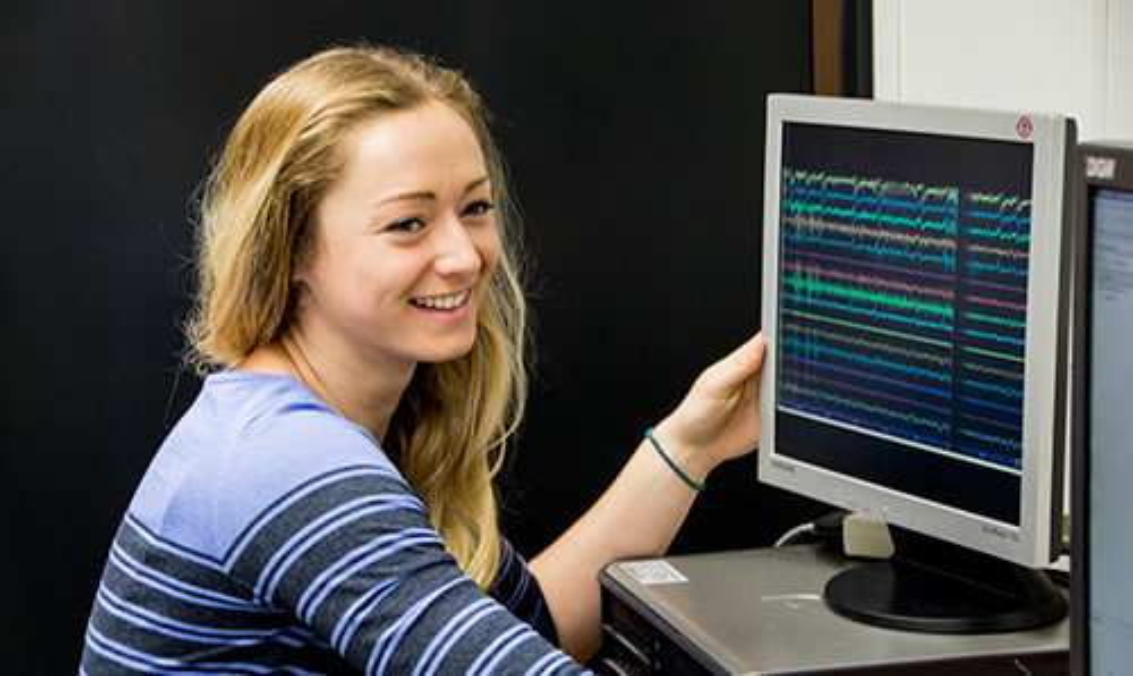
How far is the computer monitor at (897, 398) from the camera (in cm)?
181.4
